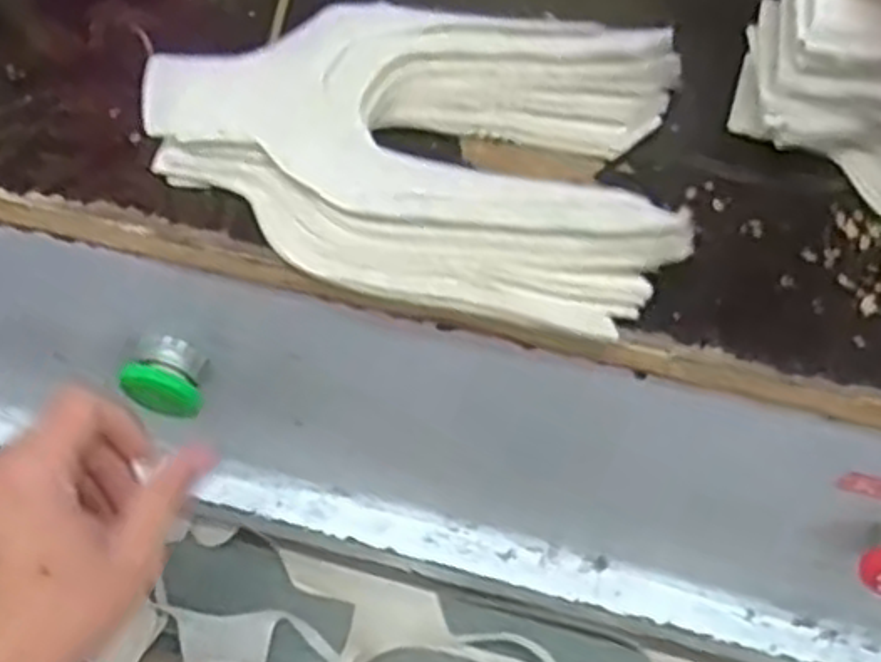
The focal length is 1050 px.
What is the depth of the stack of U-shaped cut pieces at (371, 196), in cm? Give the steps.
Opposite edges: (153, 169), (690, 216)
Actual span ≈ 19.8 cm
Span in pixels = √((690 - 153)² + (216 - 169)²) = 539 px
Depth = focal length × actual span / span in pixels = 1050 × 19.8 / 539 = 38.6 cm
